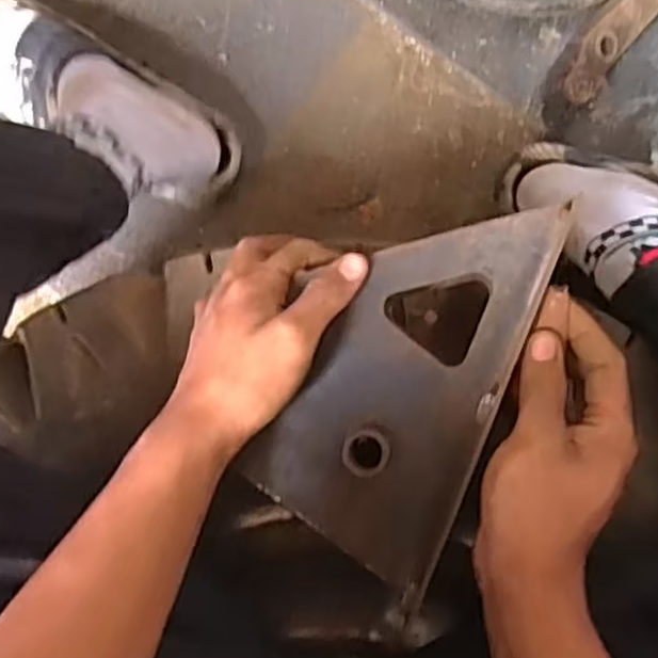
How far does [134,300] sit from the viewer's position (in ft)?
1.73

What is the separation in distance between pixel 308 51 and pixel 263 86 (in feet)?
0.18

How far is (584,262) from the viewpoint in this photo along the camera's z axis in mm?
565

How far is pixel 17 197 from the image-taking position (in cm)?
48.0

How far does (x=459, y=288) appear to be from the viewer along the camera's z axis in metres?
0.52

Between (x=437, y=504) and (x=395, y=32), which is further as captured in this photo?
(x=395, y=32)

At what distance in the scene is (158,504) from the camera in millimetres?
373

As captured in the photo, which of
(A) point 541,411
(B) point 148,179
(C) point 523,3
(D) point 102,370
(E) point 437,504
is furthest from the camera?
(C) point 523,3

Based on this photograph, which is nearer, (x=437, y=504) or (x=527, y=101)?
(x=437, y=504)

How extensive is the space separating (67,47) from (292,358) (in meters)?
0.40

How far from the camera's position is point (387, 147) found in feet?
2.34

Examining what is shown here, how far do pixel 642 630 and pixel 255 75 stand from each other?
0.55 metres

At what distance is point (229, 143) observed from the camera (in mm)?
661

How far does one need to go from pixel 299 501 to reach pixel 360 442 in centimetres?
4.9

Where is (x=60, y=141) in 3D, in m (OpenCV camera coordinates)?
(-0.176, -0.125, 0.518)

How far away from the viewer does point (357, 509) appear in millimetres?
436

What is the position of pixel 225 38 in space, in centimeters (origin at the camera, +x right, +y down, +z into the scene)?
(-9.6, -27.0, 71.0)

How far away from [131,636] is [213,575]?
0.18 m

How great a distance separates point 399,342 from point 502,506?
0.11 m

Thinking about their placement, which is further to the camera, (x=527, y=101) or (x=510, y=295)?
(x=527, y=101)

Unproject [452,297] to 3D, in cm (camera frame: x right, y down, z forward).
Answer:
(8.6, -2.2, 52.7)

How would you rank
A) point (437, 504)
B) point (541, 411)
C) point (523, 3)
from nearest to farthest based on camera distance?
point (541, 411)
point (437, 504)
point (523, 3)

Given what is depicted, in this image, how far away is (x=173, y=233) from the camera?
2.341ft
